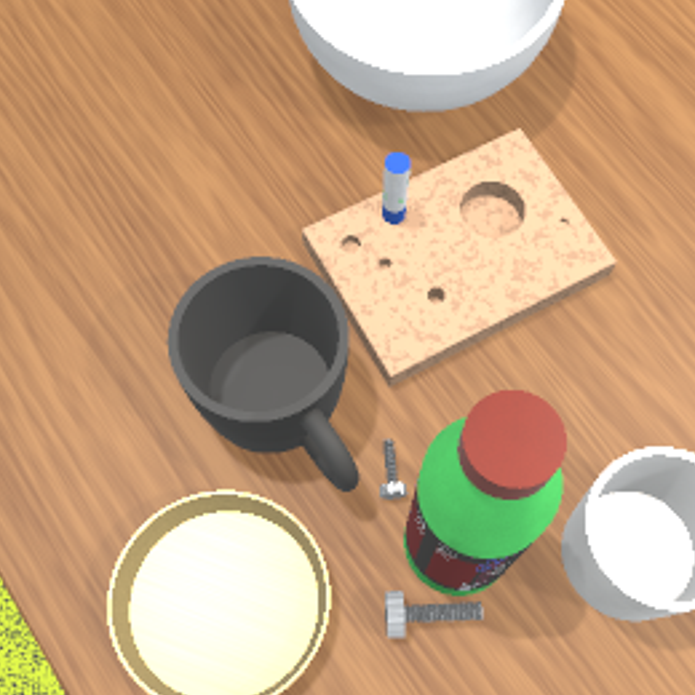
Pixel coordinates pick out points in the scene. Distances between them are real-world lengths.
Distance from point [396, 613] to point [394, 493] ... 5 cm
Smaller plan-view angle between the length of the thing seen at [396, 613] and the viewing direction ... 88 degrees
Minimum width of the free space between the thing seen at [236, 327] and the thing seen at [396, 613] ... 4 cm
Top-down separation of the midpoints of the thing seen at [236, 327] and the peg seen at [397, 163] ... 10 cm
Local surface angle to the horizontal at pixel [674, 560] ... 0 degrees
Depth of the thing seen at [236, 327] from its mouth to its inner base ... 5 cm
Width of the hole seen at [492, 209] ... 3 cm
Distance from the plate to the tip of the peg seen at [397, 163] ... 4 cm
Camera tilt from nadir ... 24 degrees
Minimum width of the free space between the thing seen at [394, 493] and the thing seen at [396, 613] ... 4 cm
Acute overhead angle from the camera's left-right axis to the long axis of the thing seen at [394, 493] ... 85 degrees
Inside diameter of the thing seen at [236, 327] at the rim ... 7 cm
